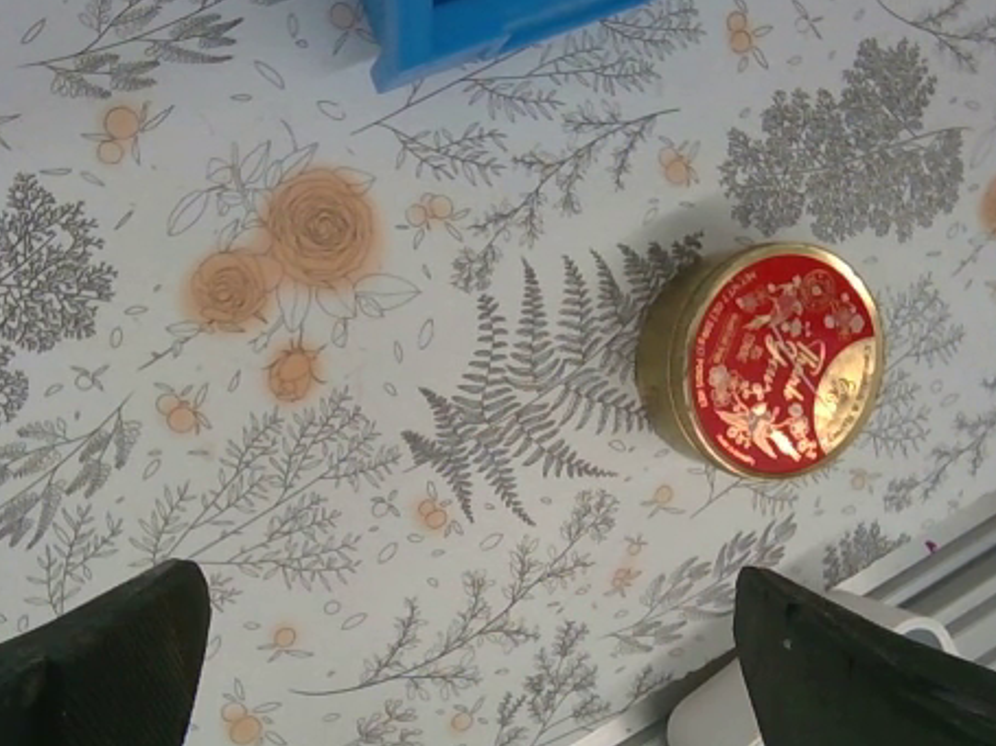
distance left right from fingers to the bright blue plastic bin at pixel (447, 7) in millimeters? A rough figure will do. Left: 8 mm.
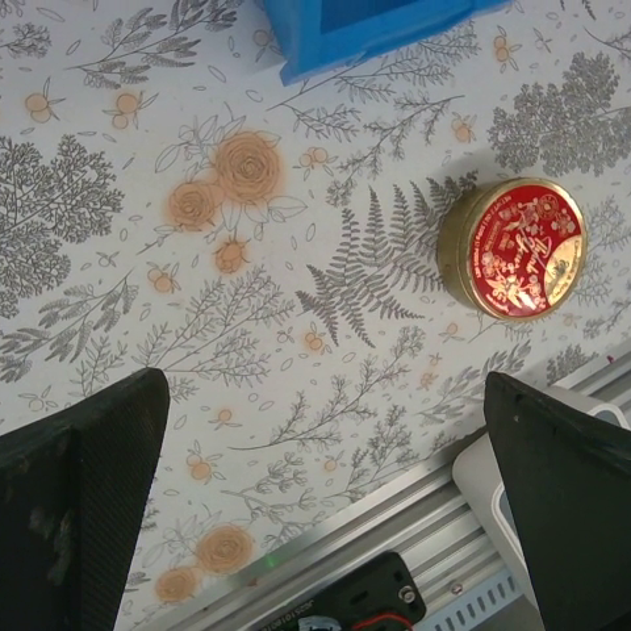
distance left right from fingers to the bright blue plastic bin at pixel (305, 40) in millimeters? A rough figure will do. Left: 10 mm.
